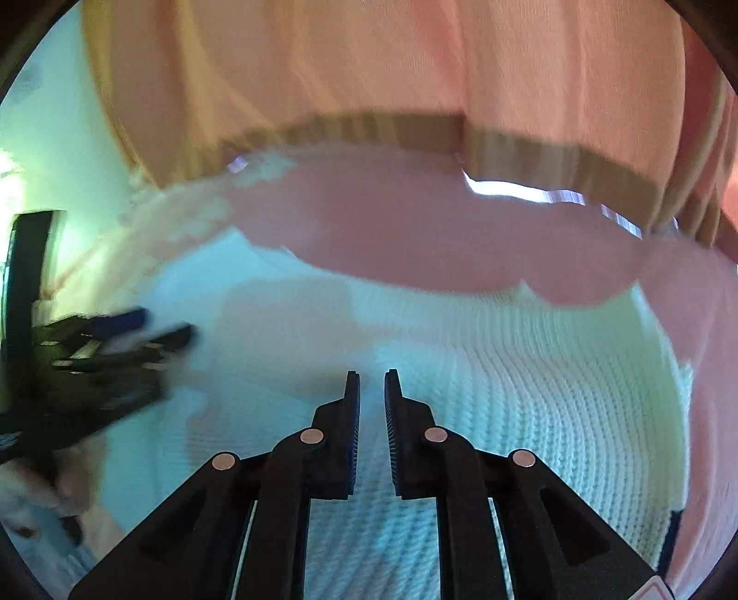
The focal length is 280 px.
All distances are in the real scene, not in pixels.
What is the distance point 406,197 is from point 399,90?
0.171 meters

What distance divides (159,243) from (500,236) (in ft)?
1.542

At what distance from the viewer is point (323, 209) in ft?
0.996

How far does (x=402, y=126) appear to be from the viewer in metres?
0.344

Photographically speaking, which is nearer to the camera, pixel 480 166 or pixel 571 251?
pixel 571 251

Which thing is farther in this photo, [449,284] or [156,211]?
[156,211]

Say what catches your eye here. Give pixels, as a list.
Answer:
- sweater (531, 369)
- pale wall (56, 116)

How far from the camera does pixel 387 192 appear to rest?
0.996 feet

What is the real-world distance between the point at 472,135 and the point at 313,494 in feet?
1.172

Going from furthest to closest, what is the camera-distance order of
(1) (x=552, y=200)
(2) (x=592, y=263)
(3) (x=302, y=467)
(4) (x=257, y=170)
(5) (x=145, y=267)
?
(4) (x=257, y=170) > (5) (x=145, y=267) > (1) (x=552, y=200) > (2) (x=592, y=263) > (3) (x=302, y=467)

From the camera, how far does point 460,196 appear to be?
0.281m

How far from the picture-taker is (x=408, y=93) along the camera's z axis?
296 millimetres

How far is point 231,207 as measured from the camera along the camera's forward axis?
1.167 feet

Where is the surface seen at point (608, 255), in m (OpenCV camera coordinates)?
(0.235, -0.057, 0.201)

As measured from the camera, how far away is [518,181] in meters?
0.284

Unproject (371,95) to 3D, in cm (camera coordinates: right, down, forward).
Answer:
(0.5, -30.2, 31.0)

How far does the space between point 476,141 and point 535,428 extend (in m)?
0.306

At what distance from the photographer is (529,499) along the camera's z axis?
0.162 feet
